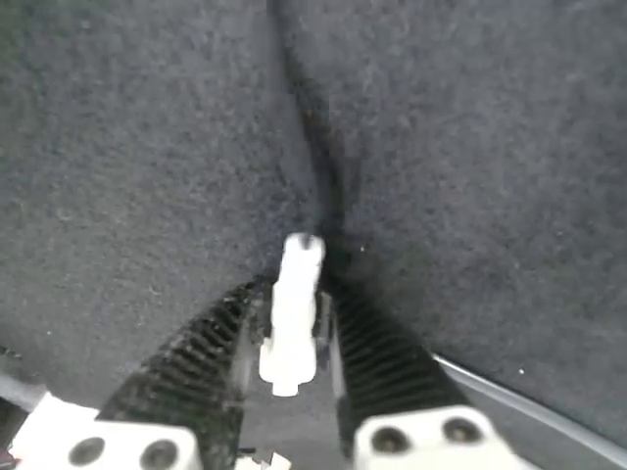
By my estimate, the small white plug near <292, 327> is 113mm from the camera.
The segment joining the spot at pixel <226, 360> and the spot at pixel <445, 211> has a length of 57mm.
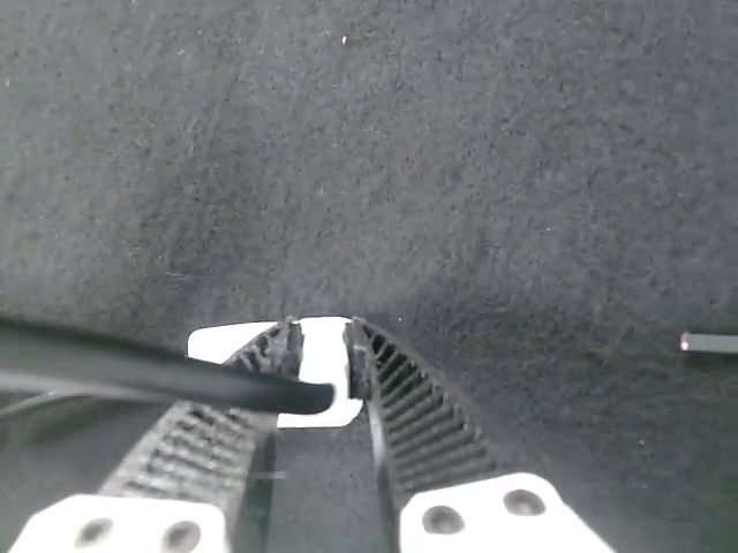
By my estimate, the small white plug near <325, 363> is 120mm from the camera.
The segment joining the small white plug near <325, 363> and the spot at pixel <65, 416> has a length of 115mm.
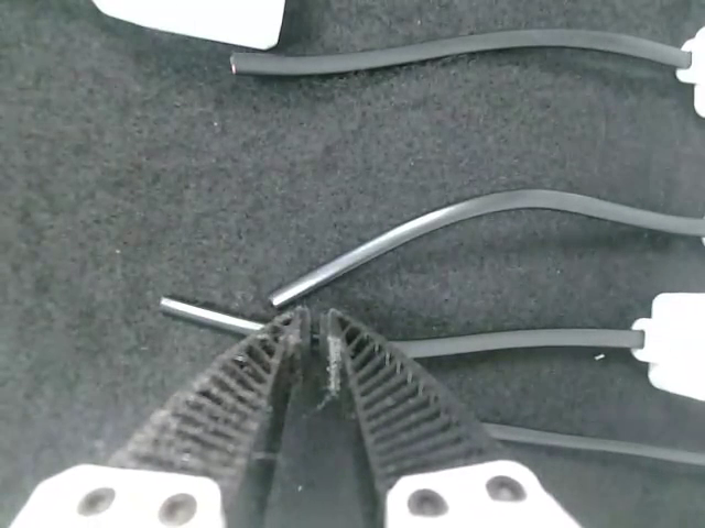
By my estimate, the spot at pixel <268, 207> is 147mm from the camera.
The segment joining the white plug near <675, 356> and the spot at pixel <134, 422> has a length of 158mm.
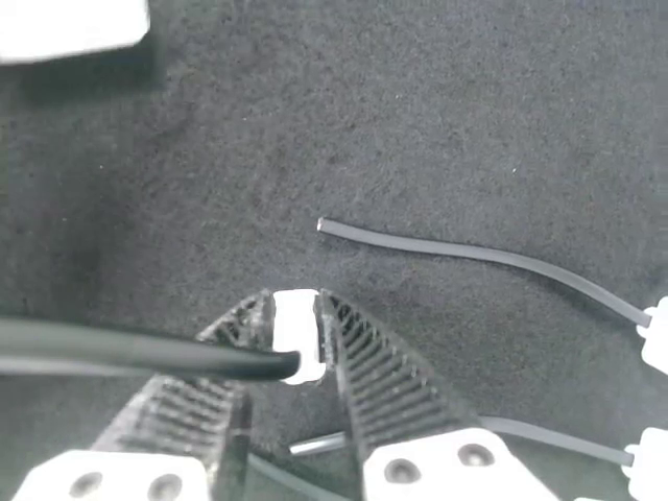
By my estimate, the small white plug near <295, 336> is 118mm from the camera.
The segment joining the small white plug near <295, 336> and the white block near <72, 28> has a length of 123mm.
